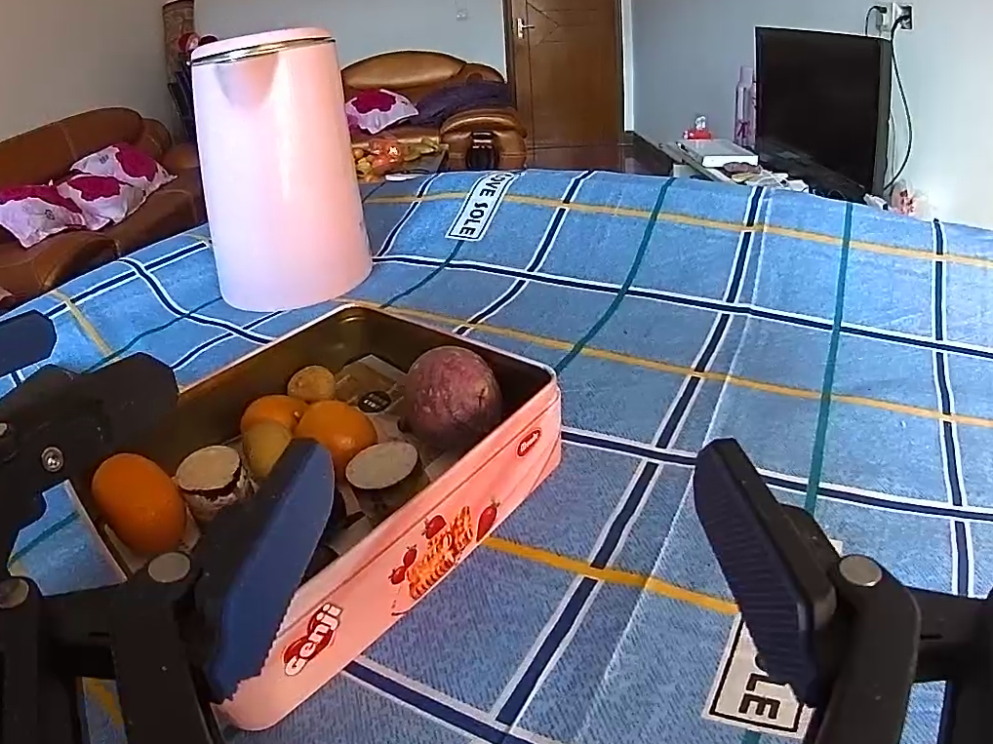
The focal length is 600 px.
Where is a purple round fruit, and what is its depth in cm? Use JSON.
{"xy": [452, 388], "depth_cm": 26.8}
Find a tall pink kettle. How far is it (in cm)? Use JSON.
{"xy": [284, 203], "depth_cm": 43.2}
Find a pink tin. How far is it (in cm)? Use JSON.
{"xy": [343, 607], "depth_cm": 17.5}
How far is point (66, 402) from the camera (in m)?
0.100
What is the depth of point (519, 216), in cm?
51.3
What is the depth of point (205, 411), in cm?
28.0
